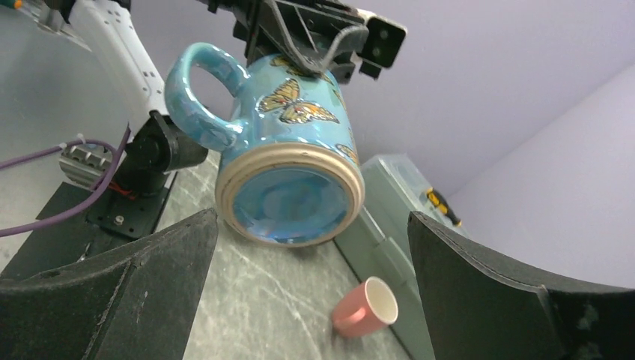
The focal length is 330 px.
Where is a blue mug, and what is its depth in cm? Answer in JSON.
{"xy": [290, 183], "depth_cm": 17.7}
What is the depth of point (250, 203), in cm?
18.2
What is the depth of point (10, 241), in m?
0.355
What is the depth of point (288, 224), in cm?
19.7
